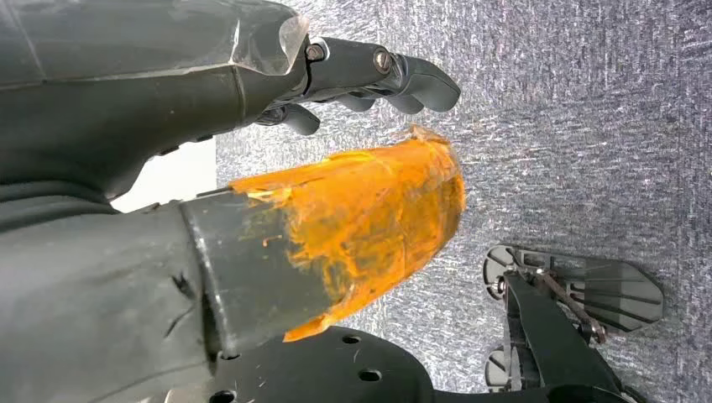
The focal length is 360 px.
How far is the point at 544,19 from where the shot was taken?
59.2cm

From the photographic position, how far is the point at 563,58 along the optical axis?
572mm

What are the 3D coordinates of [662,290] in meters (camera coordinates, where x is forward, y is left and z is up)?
(0.501, -0.426, -0.119)

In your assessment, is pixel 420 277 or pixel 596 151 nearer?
pixel 596 151

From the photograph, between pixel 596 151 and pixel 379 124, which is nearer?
pixel 596 151

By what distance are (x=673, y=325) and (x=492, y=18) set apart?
56.8 cm

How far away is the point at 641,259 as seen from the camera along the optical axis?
51.7 cm

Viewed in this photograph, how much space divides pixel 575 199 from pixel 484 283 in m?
0.229

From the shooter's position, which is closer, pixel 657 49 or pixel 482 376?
pixel 657 49

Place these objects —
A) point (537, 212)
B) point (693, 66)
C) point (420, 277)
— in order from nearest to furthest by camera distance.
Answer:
point (693, 66), point (537, 212), point (420, 277)

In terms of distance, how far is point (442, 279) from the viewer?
765 mm

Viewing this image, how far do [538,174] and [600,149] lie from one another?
97 millimetres

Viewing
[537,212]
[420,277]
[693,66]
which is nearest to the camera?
[693,66]

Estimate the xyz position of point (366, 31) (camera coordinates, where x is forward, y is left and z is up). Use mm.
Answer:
(879, -21, 423)

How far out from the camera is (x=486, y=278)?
0.680 meters

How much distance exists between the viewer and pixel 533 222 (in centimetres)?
62.2

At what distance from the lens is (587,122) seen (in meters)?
0.554

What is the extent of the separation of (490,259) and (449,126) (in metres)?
0.273

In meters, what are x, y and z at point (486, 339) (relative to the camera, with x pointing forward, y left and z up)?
(0.702, -0.250, -0.263)

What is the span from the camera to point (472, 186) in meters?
0.703

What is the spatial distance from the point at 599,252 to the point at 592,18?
0.357 meters

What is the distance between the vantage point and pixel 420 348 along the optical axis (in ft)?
2.686

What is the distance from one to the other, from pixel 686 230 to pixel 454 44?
49.0cm
